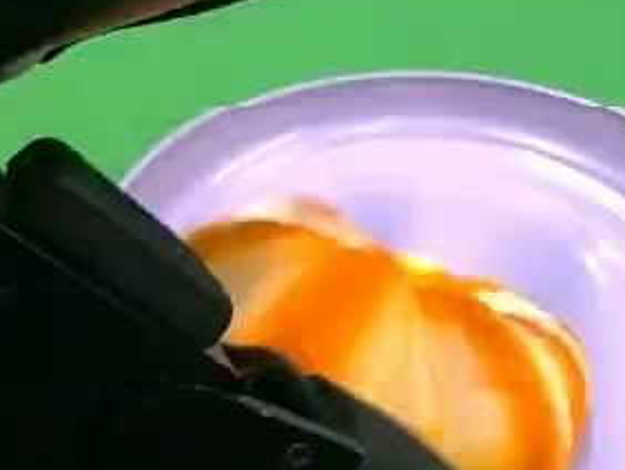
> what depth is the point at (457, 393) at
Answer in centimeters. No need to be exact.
The depth is 18 cm.
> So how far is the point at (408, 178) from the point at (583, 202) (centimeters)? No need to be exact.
They're about 6 cm apart.
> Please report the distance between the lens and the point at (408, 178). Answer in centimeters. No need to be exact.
It's about 30 cm away.
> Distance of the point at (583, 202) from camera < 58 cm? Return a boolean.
true
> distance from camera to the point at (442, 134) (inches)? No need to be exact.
12 in, roughly.
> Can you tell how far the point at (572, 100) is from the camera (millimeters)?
Around 303 mm.
